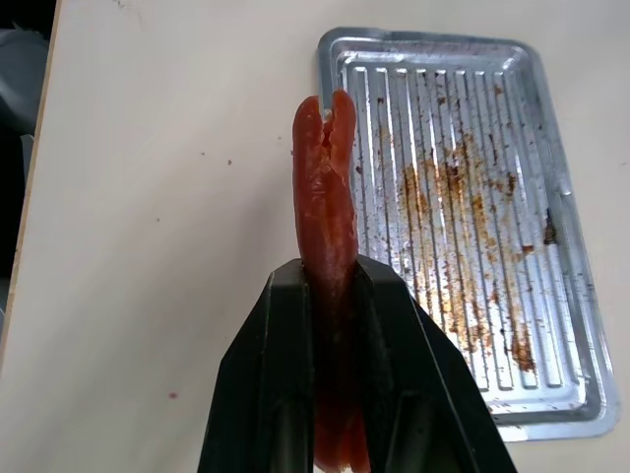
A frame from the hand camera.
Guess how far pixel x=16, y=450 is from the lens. That's 0.183 m.
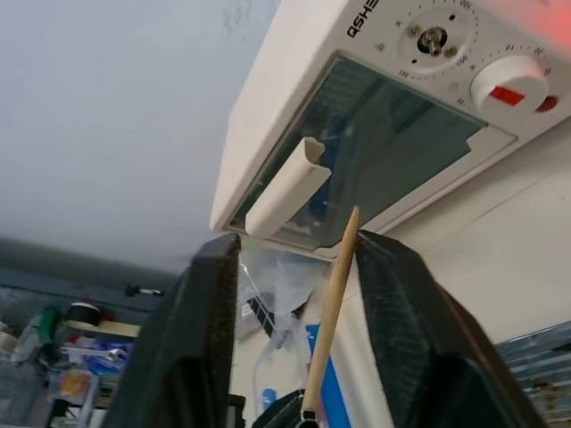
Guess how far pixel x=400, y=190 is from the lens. That's 0.305 m.
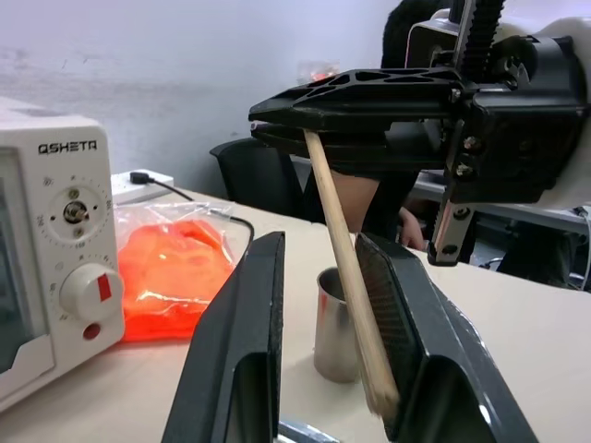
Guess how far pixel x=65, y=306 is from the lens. That's 0.233 m.
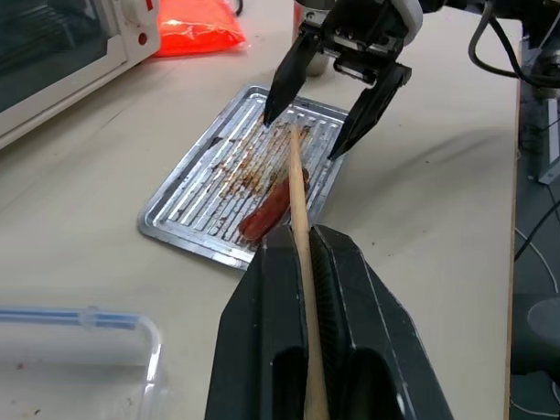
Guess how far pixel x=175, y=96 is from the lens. That's 0.399 m.
